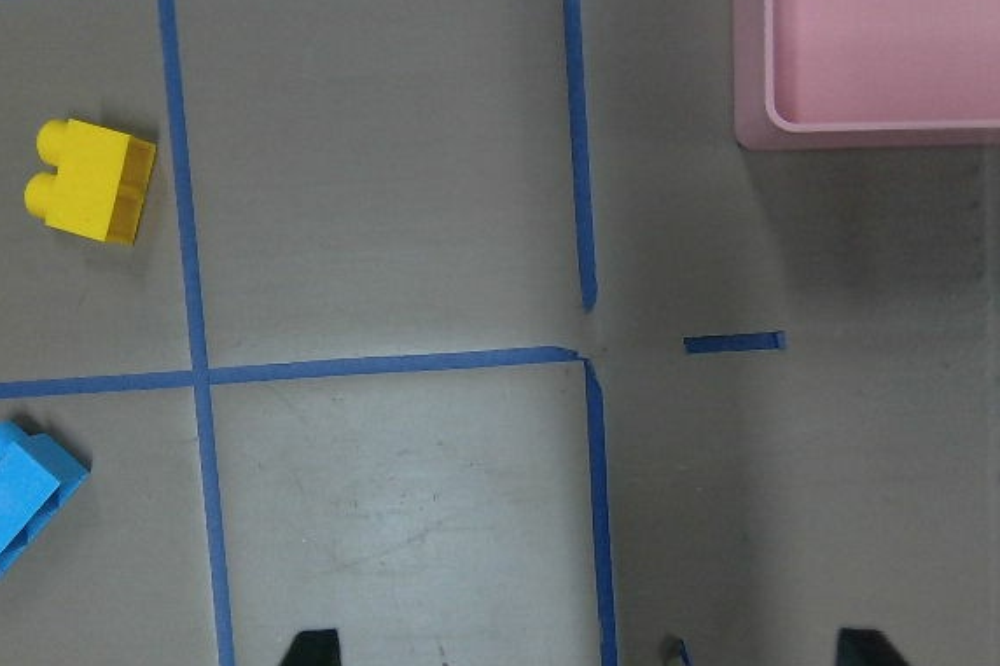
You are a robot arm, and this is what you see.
The gap between the jaw tips and the yellow block is about 421 mm.
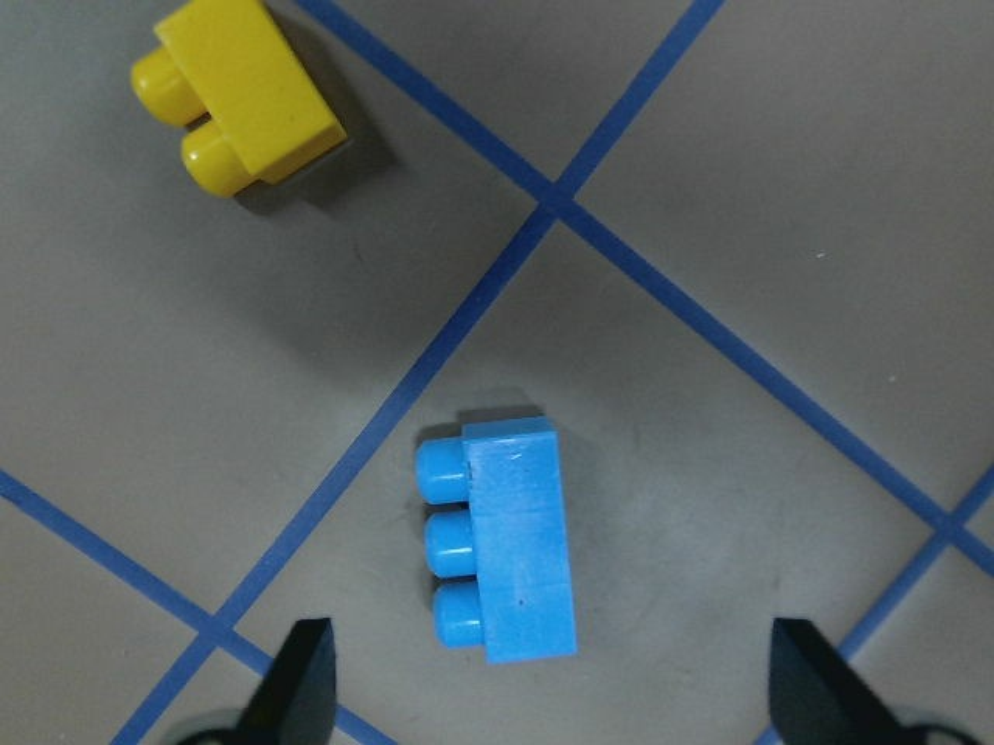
The gap between the jaw tips and the yellow block is about 221 mm.
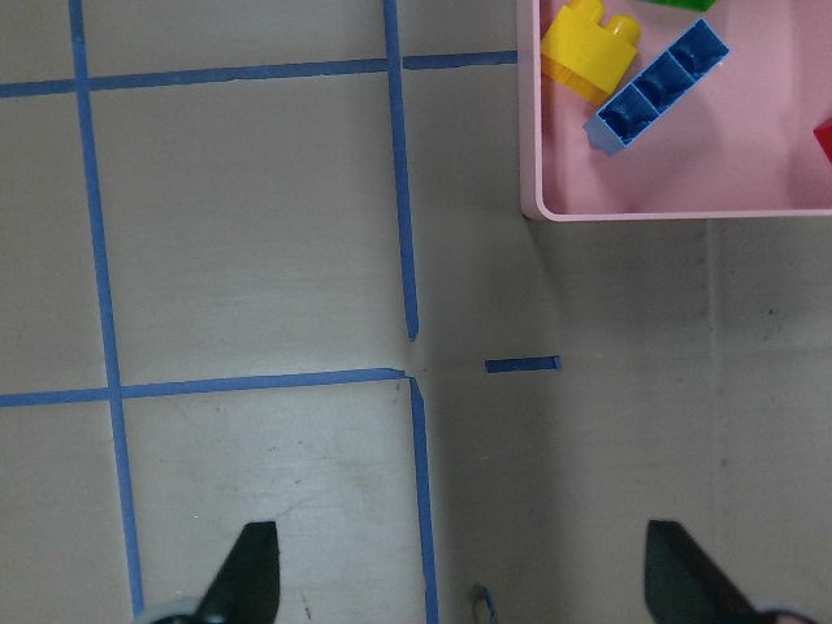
The gap between the jaw tips and the yellow block is about 379 mm.
